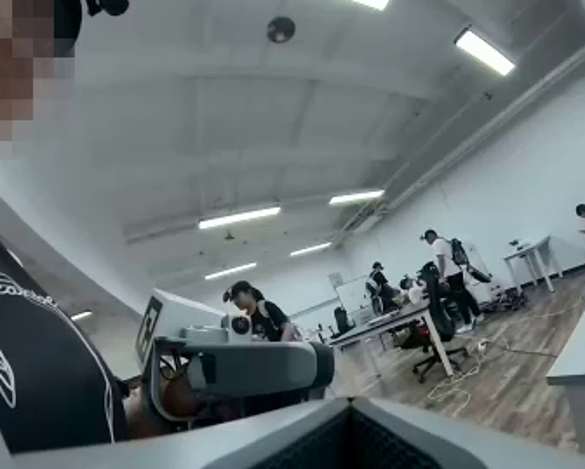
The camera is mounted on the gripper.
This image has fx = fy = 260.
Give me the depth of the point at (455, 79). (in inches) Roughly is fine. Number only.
142
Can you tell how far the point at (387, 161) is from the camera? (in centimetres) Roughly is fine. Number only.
558
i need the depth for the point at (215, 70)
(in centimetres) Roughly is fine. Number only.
284
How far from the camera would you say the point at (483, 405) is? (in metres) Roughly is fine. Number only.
1.35
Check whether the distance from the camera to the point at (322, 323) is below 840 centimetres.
yep
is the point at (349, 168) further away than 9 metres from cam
nope
